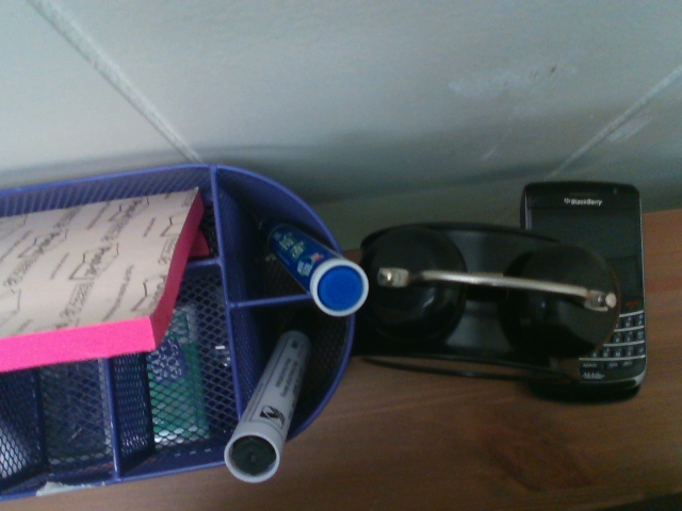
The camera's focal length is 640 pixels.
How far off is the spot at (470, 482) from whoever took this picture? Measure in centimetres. 32.8cm
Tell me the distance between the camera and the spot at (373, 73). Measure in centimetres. 19.8cm
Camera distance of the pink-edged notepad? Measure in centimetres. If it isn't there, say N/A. 20.7cm
